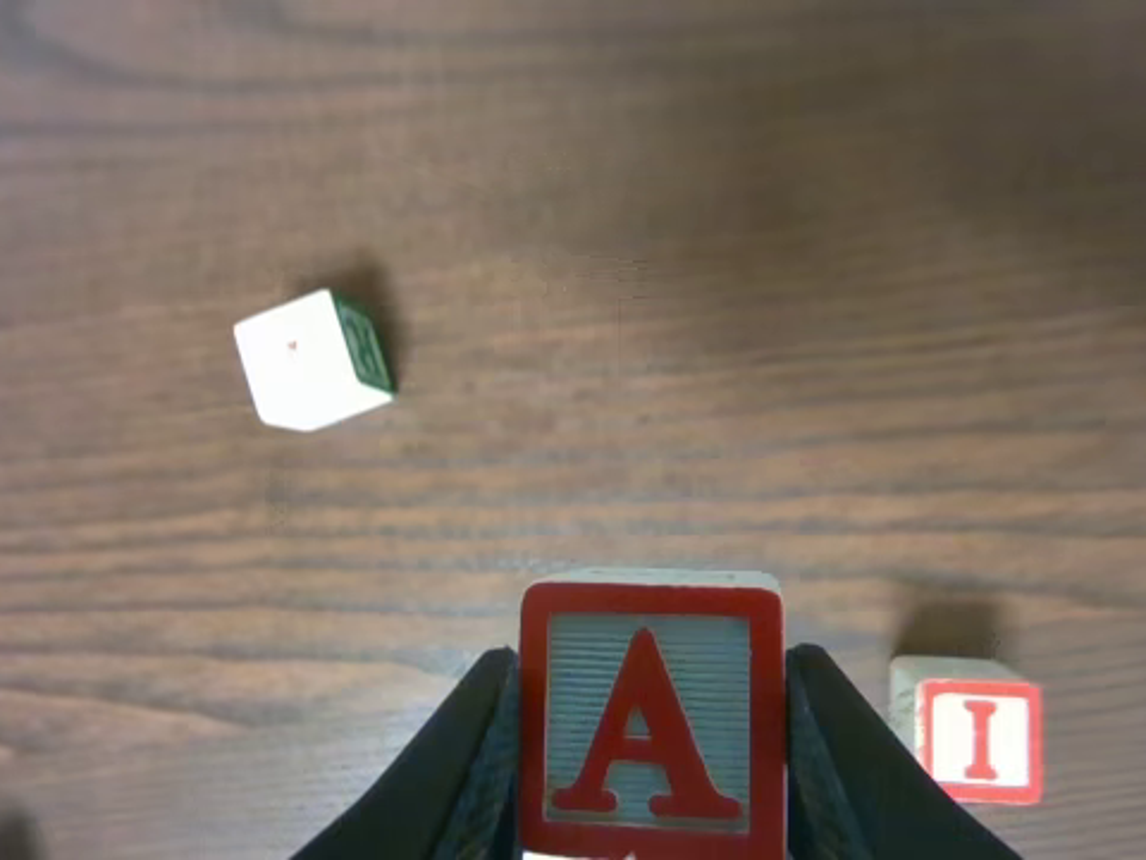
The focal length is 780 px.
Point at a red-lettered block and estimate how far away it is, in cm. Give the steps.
Pixel: (650, 643)
Endpoints: (521, 715), (784, 715)
Span in the image = 784 - 521 = 263 px
Real span ≈ 2.7 cm
Distance = focal length · real span / span in the image = 780 · 2.7 / 263 = 8.0 cm
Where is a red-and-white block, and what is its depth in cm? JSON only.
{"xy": [963, 703], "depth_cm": 19.6}
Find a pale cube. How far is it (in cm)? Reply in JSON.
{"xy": [316, 366], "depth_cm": 22.2}
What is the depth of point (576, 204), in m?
0.250
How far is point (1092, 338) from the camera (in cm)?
23.3
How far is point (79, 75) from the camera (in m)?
0.269
